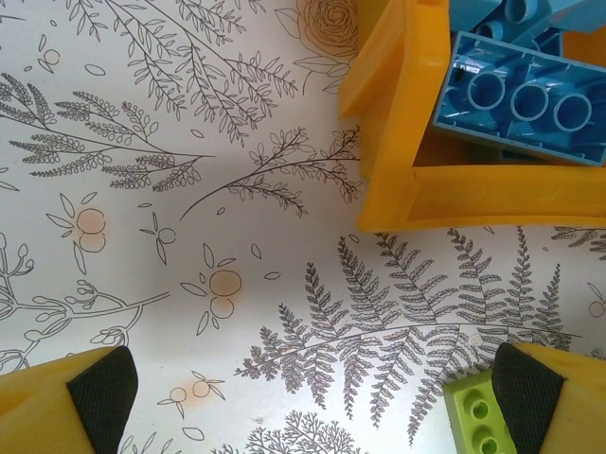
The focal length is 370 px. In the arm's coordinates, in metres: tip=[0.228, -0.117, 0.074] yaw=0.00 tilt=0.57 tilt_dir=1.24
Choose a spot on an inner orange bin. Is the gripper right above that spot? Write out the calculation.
Inner orange bin: pixel (426, 184)
Going straight down, the gripper lands at: (282, 322)
Offset right in the image ~ 0.042 m
Offset up in the image ~ 0.051 m
Image right, in the arm's axes = (cos(yaw), sin(yaw)) = (cos(0.00), sin(0.00)) = (1.000, 0.000)
Image up, in the arm's axes = (-sin(yaw), cos(yaw)) = (0.000, 1.000)
Move = offset right * image right + offset up * image up = 0.042 * (1.000, 0.000) + 0.051 * (0.000, 1.000) = (0.042, 0.051) m
New position = tip + move = (0.228, -0.117) + (0.042, 0.051) = (0.270, -0.066) m
Distance to move = sqrt(0.042**2 + 0.051**2) = 0.066 m
Lined up (within 0.02 m)? 0.066 >= 0.02, so no
